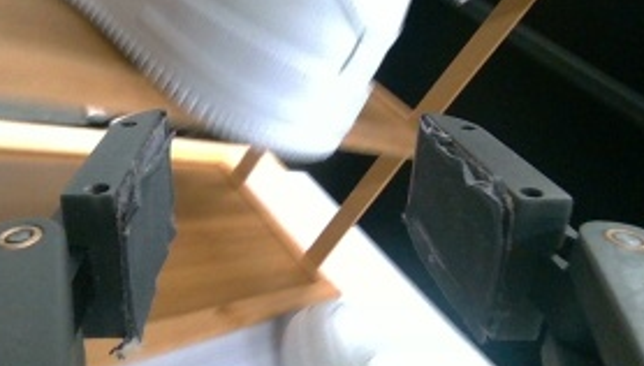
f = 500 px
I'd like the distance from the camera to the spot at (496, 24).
44.1cm
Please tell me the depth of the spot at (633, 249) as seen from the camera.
7.4cm
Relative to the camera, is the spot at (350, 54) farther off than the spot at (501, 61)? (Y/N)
N
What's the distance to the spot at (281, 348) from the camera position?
41.5cm
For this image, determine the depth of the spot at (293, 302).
46.0cm
